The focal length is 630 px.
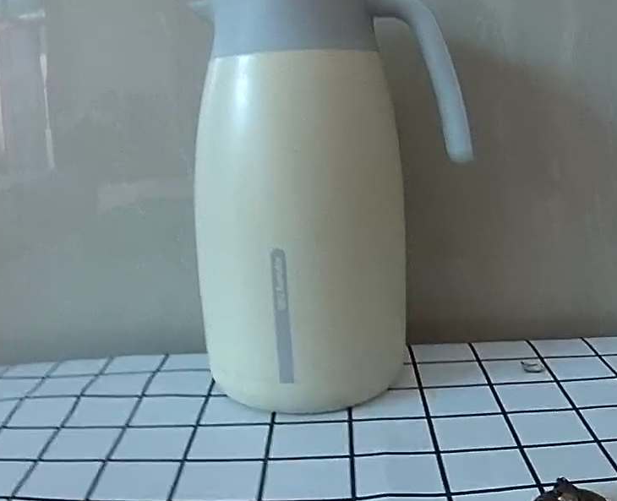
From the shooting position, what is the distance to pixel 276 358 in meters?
0.373

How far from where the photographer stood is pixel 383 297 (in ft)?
1.274

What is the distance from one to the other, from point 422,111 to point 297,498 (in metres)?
0.302

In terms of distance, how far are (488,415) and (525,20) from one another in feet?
0.993

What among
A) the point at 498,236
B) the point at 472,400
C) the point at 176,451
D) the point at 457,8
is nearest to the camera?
the point at 176,451

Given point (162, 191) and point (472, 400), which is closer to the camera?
point (472, 400)

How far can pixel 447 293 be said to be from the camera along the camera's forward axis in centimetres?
49.9

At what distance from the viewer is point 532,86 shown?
463mm

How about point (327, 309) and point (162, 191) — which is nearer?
point (327, 309)

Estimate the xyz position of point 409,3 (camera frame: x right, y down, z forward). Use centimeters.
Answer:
(5.6, -15.1, 36.0)

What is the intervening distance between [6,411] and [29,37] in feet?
0.984

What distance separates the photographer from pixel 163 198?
0.498 meters

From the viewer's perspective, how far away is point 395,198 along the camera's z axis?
39.0 cm

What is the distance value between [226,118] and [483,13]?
0.226m

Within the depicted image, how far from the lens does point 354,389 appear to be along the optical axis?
0.386 meters

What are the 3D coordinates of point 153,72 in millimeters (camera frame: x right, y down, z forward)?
(-123, -144, 478)

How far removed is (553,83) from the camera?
461mm
